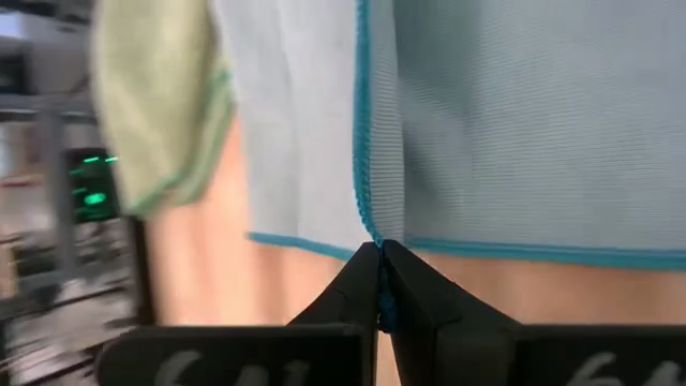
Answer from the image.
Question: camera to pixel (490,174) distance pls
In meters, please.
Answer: 0.126 m

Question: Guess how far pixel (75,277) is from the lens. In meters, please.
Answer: 2.502 m

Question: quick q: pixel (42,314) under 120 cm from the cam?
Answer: no

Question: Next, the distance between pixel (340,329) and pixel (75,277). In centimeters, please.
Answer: 320.8 cm

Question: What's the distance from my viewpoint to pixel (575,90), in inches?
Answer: 4.2 in

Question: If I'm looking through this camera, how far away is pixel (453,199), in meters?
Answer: 0.135 m

